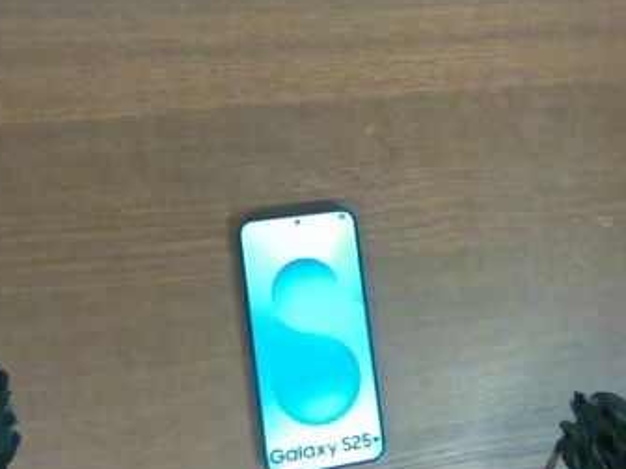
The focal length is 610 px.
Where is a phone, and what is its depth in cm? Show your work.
Location: (302, 254)
Endpoints: (251, 349), (369, 334)
Size in pixels = sqrt((369 - 251)^2 + (349 - 334)^2) = 119 px
True size: about 7.4 cm
Distance = focal length * true size / size in pixels = 610 * 7.4 / 119 = 37.9 cm
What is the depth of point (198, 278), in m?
0.376
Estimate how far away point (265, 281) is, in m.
0.373
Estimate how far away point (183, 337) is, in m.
0.371
